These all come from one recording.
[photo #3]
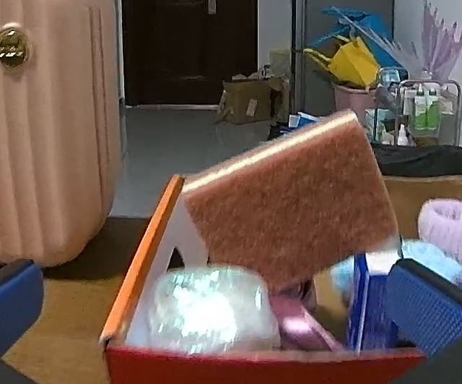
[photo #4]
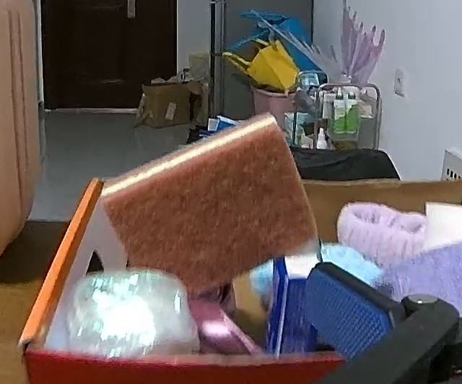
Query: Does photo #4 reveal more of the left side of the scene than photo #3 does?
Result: No.
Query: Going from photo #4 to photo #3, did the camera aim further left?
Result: Yes.
